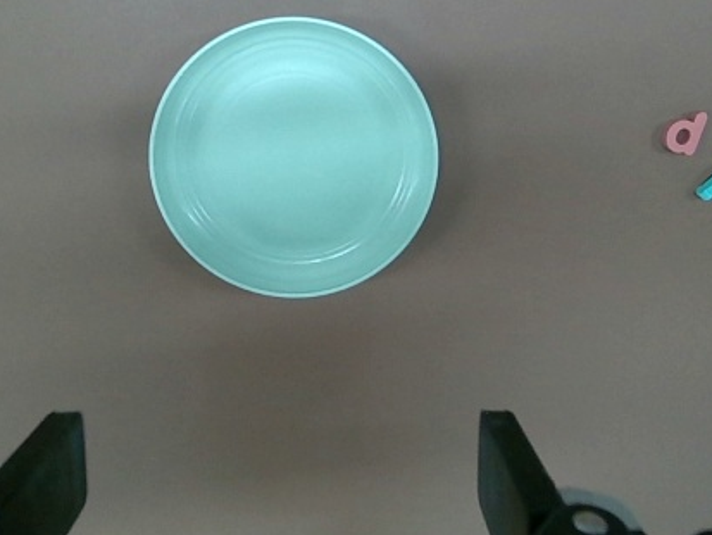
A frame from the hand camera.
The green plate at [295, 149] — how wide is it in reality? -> 19.6 cm
